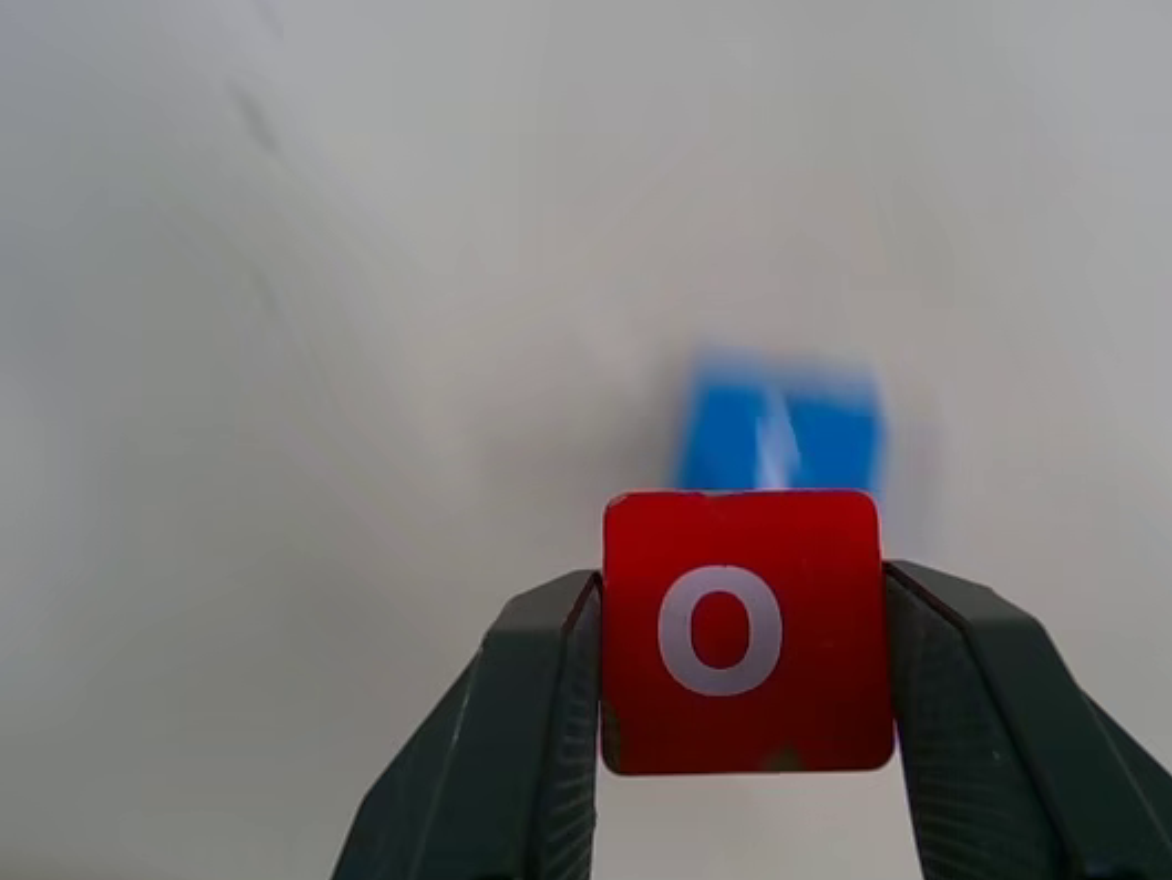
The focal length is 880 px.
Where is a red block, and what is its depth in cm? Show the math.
Pixel: (741, 612)
Opposite edges: (748, 493), (748, 770)
Apparent span = 770 - 493 = 277 px
Actual span ≈ 3.0 cm
Distance = focal length * actual span / apparent span = 880 * 3.0 / 277 = 9.5 cm
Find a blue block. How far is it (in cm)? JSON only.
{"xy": [769, 428], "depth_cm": 16.5}
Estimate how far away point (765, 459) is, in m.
0.162
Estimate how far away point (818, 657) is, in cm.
9.5
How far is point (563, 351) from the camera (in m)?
0.186
